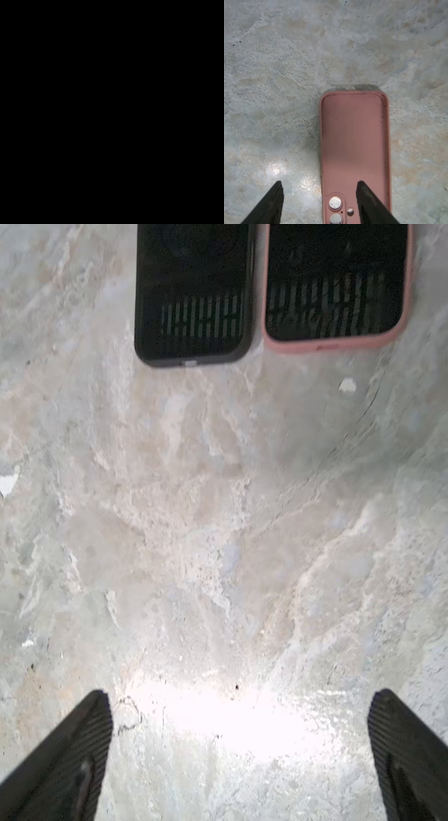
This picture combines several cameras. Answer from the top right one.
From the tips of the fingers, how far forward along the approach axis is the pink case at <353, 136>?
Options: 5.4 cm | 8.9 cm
5.4 cm
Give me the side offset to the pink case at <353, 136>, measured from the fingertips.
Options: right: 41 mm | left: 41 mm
right: 41 mm
